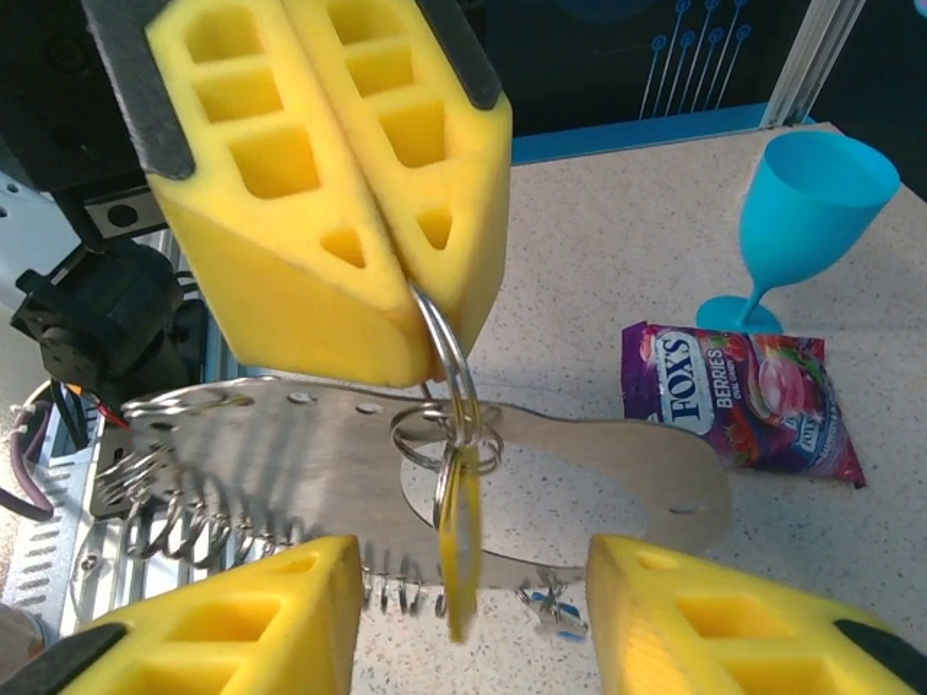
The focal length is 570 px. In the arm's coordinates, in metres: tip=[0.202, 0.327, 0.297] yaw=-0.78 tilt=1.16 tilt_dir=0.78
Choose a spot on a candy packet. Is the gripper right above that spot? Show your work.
Candy packet: pixel (755, 394)
Spot straight below the gripper: below the image
Error right in the image ≈ 0.219 m
Error up in the image ≈ 0.212 m
Image right, in the arm's axes = (cos(yaw), sin(yaw)) = (cos(-0.78), sin(-0.78)) = (0.711, -0.703)
Image up, in the arm's axes = (-sin(yaw), cos(yaw)) = (0.703, 0.711)
Move = error right × image right + error up × image up = 0.219 × (0.711, -0.703) + 0.212 × (0.703, 0.711) = (0.305, -0.003) m
New position = tip + move = (0.202, 0.327) + (0.305, -0.003) = (0.507, 0.324) m
Distance to move = √(0.305² + (-0.003)²) = 0.305 m
Lined up (within 0.02 m)? 0.305 ≥ 0.02, so no
